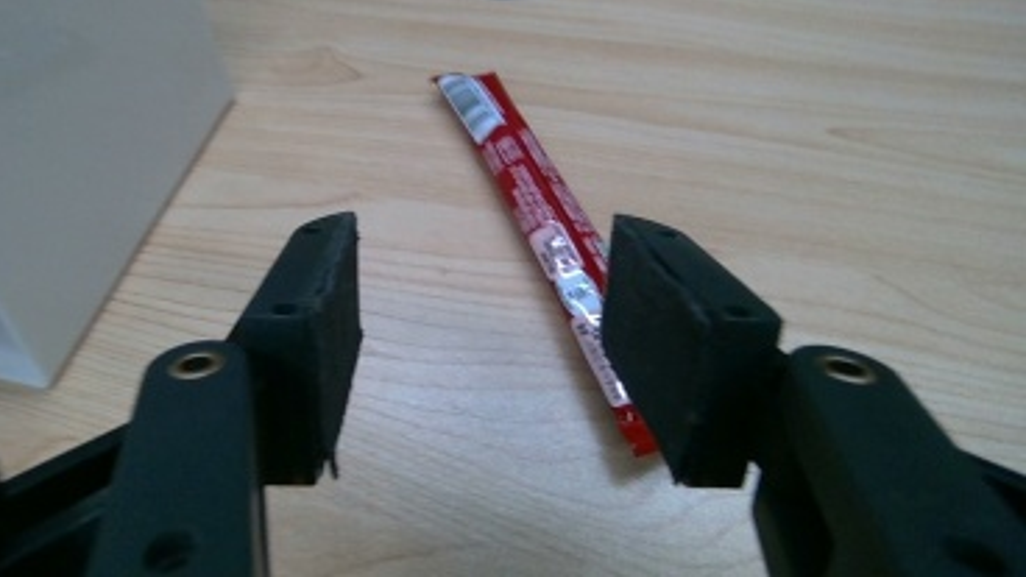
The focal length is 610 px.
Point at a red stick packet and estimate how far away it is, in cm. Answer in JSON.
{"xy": [564, 238], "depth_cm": 17.4}
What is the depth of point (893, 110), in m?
0.216
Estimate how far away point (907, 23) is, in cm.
24.6
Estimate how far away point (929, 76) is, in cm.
22.6
